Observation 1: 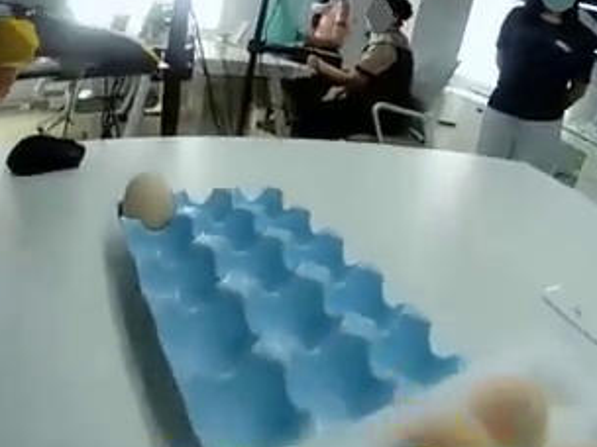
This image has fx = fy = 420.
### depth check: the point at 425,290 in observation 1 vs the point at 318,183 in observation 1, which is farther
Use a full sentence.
Comparing how far the point at 425,290 in observation 1 and the point at 318,183 in observation 1 are from the camera, the farther is the point at 318,183 in observation 1.

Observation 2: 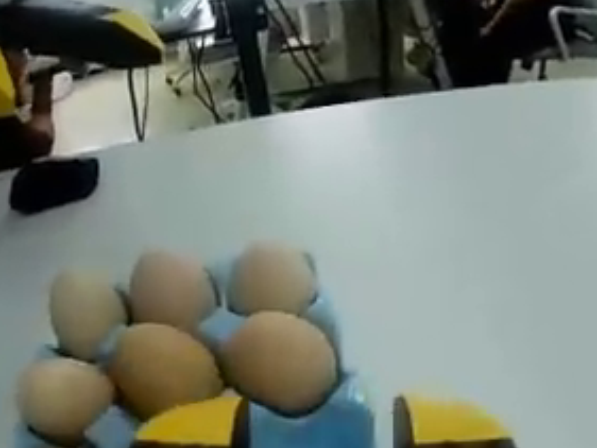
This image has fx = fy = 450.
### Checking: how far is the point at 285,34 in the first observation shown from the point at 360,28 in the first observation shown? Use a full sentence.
The direct distance between the point at 285,34 in the first observation shown and the point at 360,28 in the first observation shown works out to 3.30m.

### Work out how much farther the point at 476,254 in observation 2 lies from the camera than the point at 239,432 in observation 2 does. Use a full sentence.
Behind the point at 239,432 in observation 2, at a greater camera distance, sits the point at 476,254 in observation 2, by 0.16m.

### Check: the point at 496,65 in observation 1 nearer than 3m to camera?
yep

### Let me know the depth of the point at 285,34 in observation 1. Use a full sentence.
The point at 285,34 in observation 1 lies at roughly 1.65m from the camera.

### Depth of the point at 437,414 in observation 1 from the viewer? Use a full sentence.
The distance from the camera to the point at 437,414 in observation 1 comes out to 0.16m.

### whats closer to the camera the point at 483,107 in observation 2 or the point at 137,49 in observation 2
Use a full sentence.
Depth-wise, of the point at 483,107 in observation 2 and the point at 137,49 in observation 2, the nearer is the point at 137,49 in observation 2.

